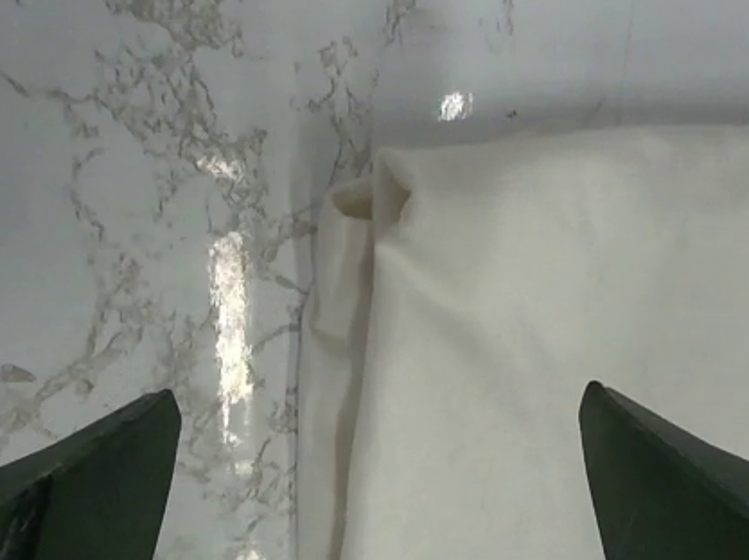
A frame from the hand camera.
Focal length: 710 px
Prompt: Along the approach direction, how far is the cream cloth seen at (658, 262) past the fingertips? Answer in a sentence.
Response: Depth-wise, along the approach, the cream cloth seen at (658, 262) lies in front of the fingers by 10.2 centimetres.

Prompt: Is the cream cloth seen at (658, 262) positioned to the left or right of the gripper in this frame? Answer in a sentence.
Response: To grasp the cream cloth seen at (658, 262), the jaws have to slide right.

